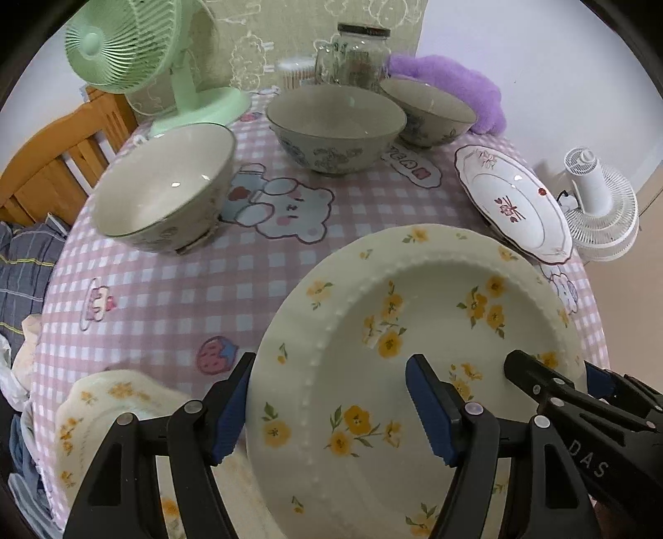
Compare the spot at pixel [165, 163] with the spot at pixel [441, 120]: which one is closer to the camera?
The spot at pixel [165, 163] sits closer.
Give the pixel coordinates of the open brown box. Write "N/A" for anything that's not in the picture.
N/A
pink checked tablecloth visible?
Yes
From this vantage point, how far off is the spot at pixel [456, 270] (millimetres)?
Its depth is about 128 millimetres.
